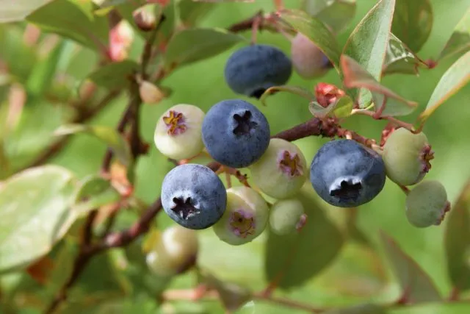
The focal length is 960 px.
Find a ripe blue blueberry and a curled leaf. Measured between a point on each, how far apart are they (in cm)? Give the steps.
Ripe blue blueberry: pixel (346, 173), depth ≈ 15.0 cm
Curled leaf: pixel (103, 137), depth ≈ 19.7 cm
Difference in the image plane ≈ 4.5 cm
Depth difference = 19.7 - 15.0 = 4.7 cm
Distance = √(difference in the image plane² + depth difference²) = √(4.5² + 4.7²) = 6.5 cm
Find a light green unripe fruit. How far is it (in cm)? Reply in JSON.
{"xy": [242, 216], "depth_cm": 16.1}
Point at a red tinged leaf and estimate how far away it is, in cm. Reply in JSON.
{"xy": [374, 88], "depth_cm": 13.8}
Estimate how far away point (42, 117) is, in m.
0.294
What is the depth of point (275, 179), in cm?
16.0
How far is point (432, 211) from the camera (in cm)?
16.3
